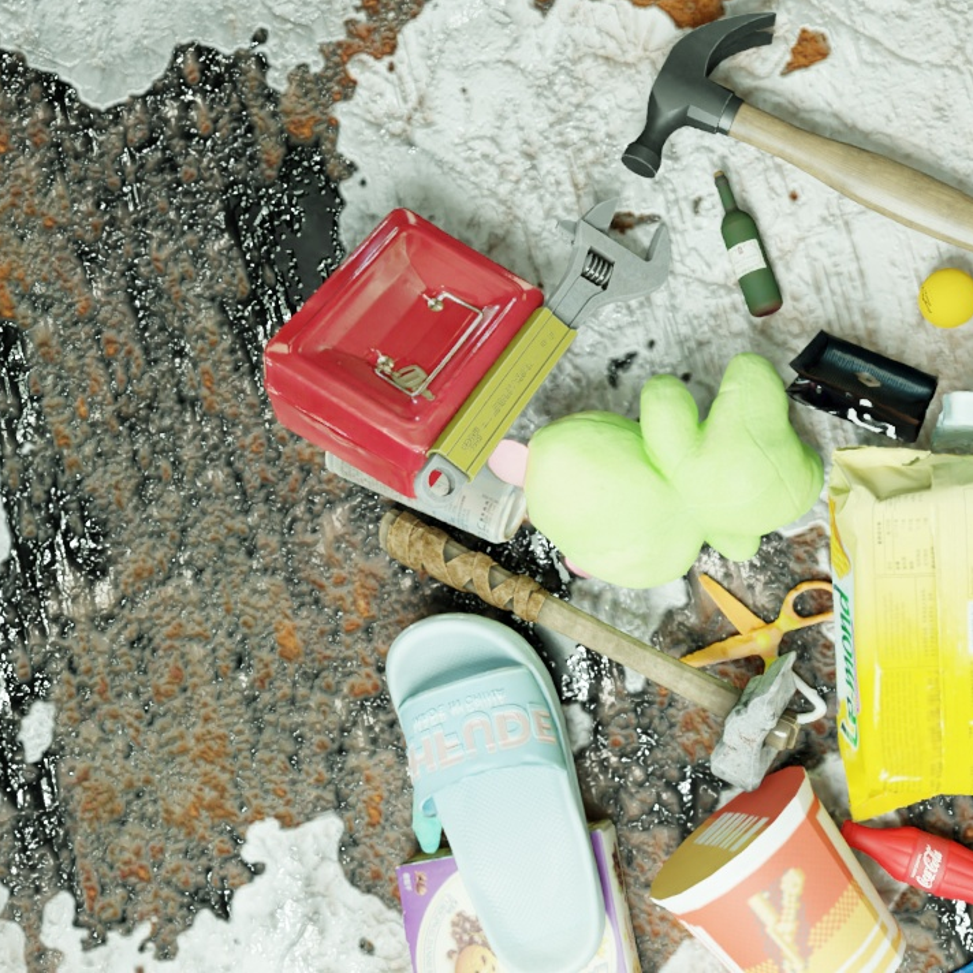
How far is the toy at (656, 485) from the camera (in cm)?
81.0
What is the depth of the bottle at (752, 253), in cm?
86.5
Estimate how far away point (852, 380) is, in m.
0.795
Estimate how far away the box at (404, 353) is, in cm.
83.1
